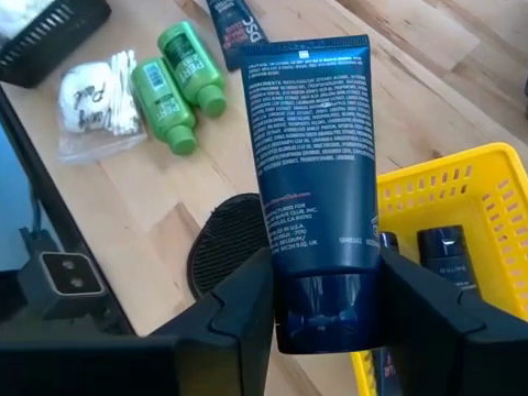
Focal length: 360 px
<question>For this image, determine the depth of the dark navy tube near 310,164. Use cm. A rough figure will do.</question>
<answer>9</answer>
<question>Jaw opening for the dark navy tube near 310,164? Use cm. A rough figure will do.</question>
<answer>3</answer>
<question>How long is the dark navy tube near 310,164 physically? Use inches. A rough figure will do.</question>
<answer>3</answer>
